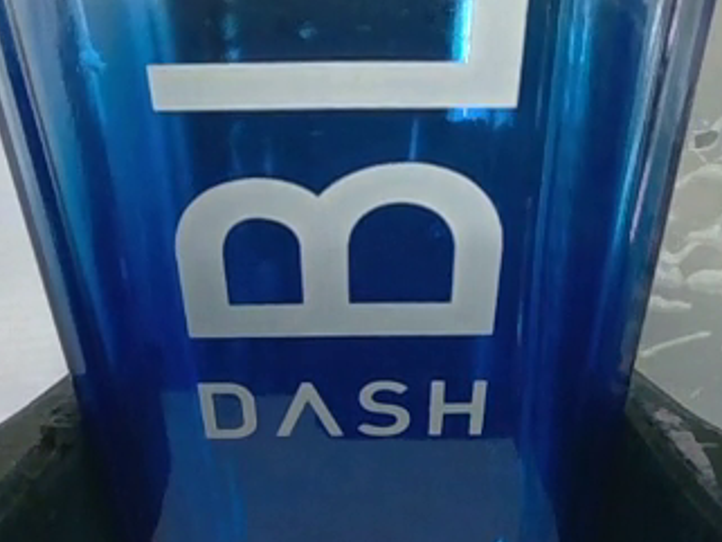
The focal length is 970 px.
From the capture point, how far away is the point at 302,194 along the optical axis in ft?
0.26

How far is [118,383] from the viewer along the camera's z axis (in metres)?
0.10

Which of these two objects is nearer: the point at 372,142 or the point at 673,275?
the point at 372,142

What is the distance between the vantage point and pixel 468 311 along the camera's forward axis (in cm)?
8.7

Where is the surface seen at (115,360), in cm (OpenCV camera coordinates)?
(-2.3, 0.8, 9.3)

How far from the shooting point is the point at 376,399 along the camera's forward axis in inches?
3.67

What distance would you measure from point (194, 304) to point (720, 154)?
0.890 feet

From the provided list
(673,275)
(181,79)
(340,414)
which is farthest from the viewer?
(673,275)

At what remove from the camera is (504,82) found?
7.3cm

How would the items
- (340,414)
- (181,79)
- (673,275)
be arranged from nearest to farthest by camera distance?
1. (181,79)
2. (340,414)
3. (673,275)

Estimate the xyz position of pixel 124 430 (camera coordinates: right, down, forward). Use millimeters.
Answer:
(-24, 16, 99)

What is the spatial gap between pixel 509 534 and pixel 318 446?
2.6cm

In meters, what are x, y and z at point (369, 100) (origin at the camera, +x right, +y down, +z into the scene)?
(0.001, -0.013, 0.074)

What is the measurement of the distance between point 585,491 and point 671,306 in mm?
250

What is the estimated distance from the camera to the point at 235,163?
0.08 meters

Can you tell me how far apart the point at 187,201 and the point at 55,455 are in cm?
3.2

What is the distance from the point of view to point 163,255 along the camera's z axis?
8.3cm

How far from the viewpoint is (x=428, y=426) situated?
0.314 feet

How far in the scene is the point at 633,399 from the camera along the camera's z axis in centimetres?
10.8

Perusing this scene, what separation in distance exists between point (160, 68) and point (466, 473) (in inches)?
2.07

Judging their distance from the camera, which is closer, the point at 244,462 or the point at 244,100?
the point at 244,100

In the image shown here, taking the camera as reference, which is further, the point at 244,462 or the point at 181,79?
the point at 244,462

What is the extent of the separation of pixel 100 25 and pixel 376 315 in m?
0.03
